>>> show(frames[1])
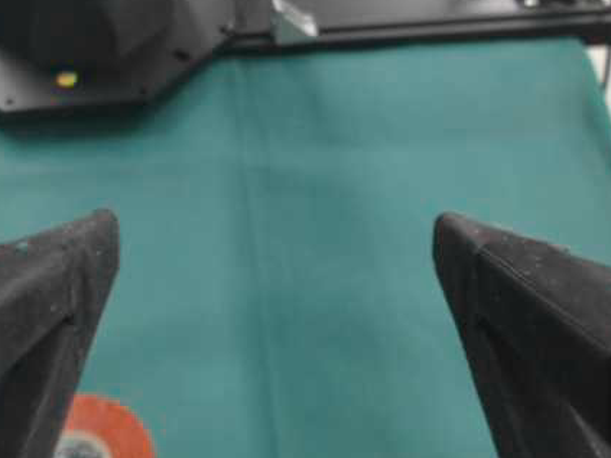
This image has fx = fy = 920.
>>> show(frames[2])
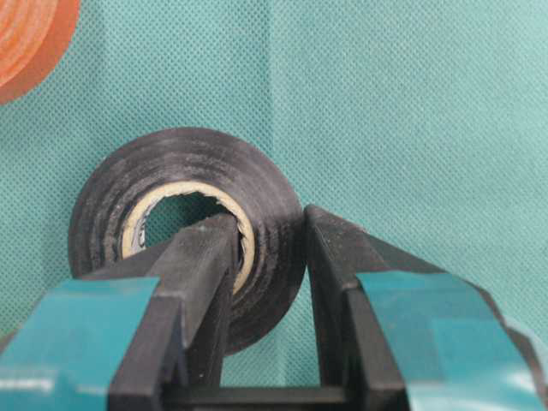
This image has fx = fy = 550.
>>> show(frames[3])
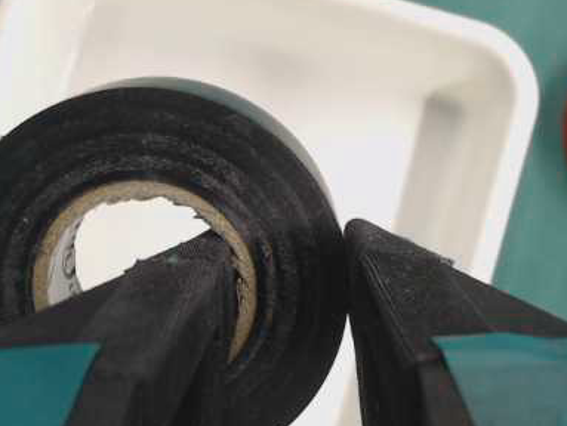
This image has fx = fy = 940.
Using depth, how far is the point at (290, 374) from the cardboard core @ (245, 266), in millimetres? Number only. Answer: 20
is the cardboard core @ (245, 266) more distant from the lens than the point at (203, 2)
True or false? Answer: false
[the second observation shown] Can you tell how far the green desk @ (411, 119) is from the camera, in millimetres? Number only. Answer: 171
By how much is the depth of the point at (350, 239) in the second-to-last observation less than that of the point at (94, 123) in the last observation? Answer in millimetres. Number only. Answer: 23
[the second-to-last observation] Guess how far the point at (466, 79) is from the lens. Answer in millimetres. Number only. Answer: 170
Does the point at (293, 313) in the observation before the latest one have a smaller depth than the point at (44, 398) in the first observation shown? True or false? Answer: false
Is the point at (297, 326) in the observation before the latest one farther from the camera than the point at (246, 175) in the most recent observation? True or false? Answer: true
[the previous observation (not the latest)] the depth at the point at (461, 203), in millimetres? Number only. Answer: 174
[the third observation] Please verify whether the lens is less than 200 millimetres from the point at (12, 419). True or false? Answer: true
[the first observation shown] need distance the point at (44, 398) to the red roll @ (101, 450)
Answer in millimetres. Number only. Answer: 299
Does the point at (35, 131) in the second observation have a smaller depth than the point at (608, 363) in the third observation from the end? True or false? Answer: false
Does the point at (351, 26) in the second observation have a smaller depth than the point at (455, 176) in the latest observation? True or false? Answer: true
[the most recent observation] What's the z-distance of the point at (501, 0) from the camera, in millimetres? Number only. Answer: 436
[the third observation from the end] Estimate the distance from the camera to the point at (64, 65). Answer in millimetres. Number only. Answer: 571
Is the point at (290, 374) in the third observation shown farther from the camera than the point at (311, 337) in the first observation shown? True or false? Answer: false
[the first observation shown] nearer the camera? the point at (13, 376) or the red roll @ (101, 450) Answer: point at (13, 376)
